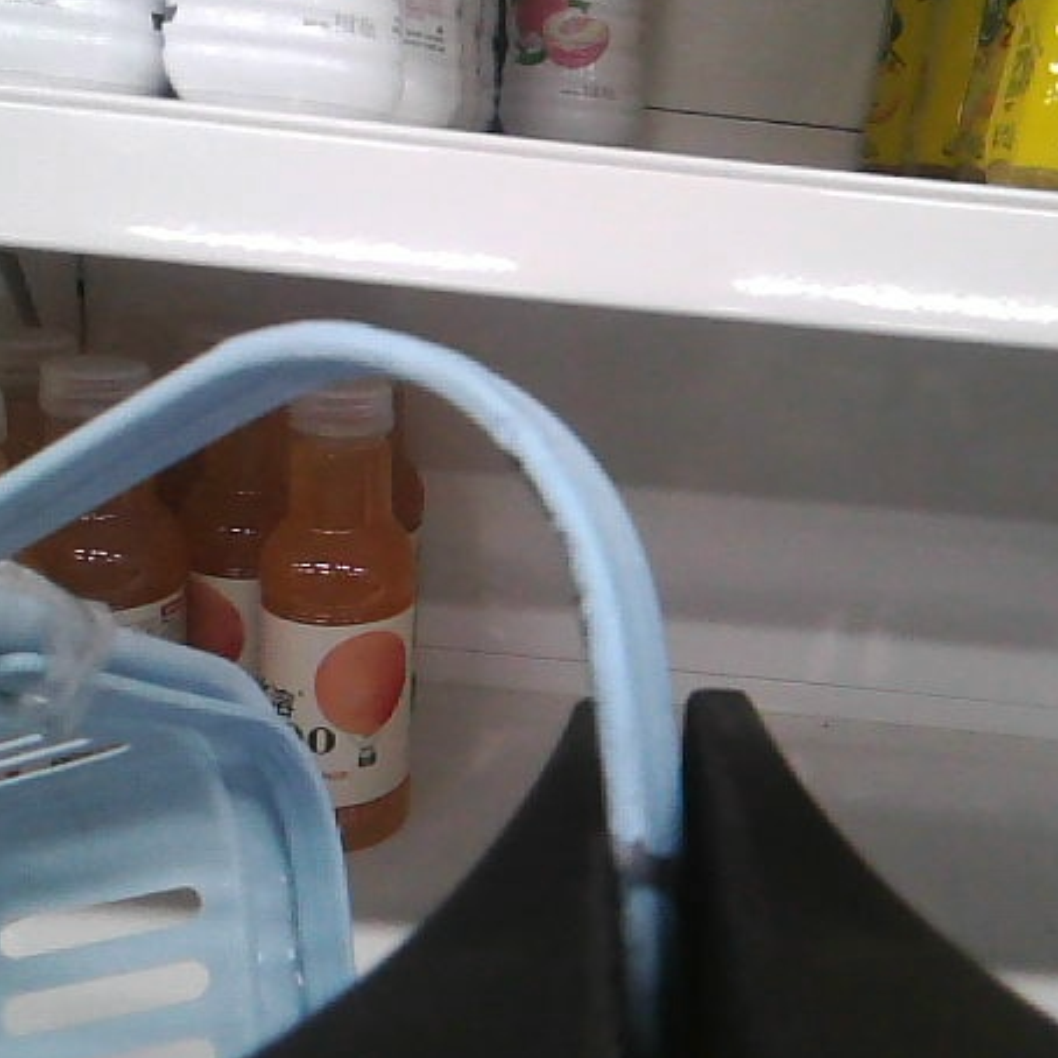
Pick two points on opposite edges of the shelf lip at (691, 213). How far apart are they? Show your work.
Actual span ≈ 3.3 cm
Edges: (681, 316), (697, 156)
Apparent span = √((697 − 681)² + (316 − 156)²) = 161 px
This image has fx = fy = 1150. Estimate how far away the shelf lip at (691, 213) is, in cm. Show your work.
Distance = focal length × actual span / apparent span = 1150 × 3.3 / 161 = 23.6 cm
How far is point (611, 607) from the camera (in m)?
0.104
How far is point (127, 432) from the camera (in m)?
0.144
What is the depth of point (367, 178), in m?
0.233
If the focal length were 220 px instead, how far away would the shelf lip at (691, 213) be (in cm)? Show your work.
Distance = focal length × actual span / apparent span = 220 × 3.3 / 161 = 4.5 cm
